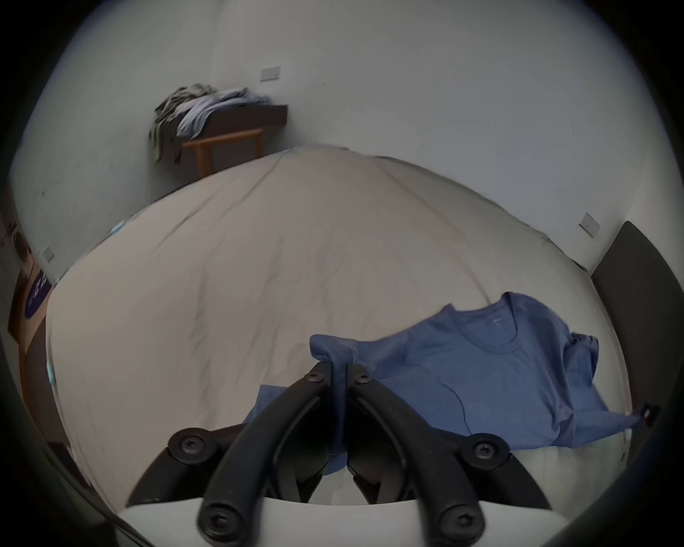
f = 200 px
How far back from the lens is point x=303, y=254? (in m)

0.348

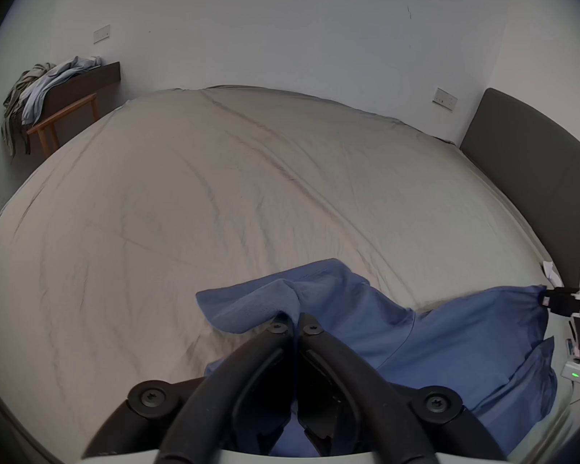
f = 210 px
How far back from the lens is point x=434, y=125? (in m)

0.945

